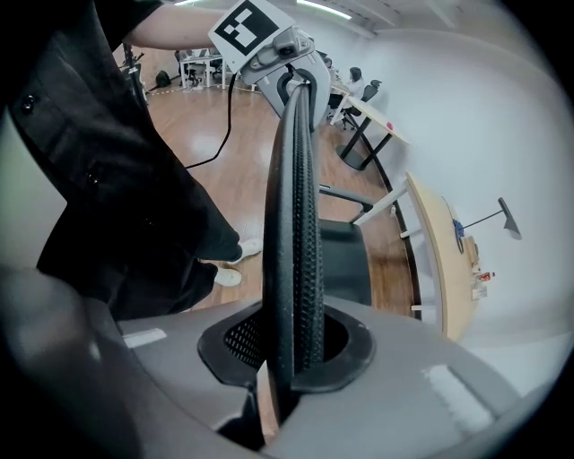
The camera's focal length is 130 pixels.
How far from the camera would you say the point at <405, 279> is?

Close to 1.27m.

How far does the camera sit from the point at <204, 128>?

That's 1.38m.

Range to the point at <358, 151>?

Maybe 2.10m.

What's the camera's distance to the point at <250, 261>?

About 0.97m.

